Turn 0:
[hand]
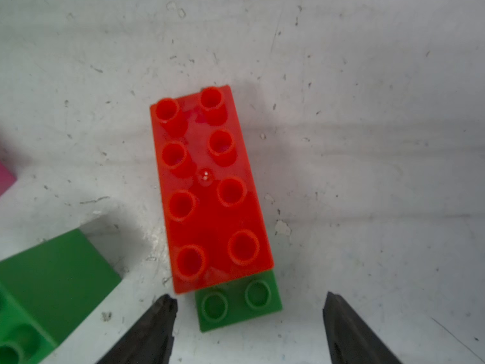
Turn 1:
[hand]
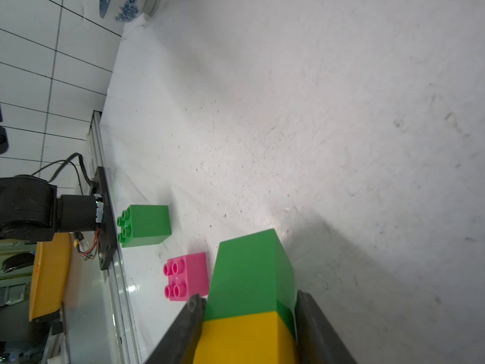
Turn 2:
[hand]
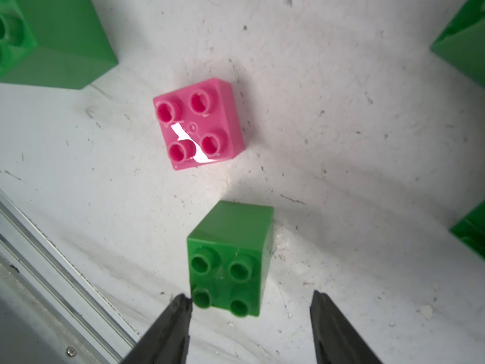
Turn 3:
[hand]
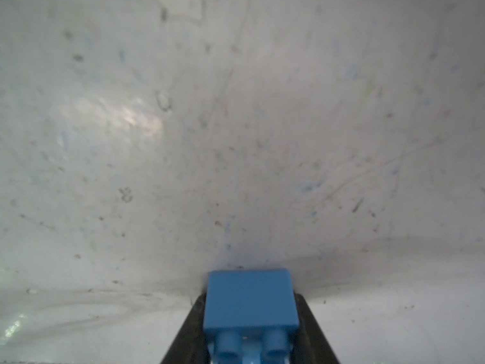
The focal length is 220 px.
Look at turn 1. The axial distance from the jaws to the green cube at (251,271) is 0.5 cm.
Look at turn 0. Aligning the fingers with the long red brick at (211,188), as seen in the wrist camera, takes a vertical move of 5.4 cm up.
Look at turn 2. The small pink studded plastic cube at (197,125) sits 7.7 cm from the gripper's fingertips.
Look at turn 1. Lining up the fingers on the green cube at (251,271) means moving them 0.1 cm to the left and 1.4 cm up.
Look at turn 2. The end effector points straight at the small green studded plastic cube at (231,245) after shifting 0.9 cm to the left and 2.9 cm up.
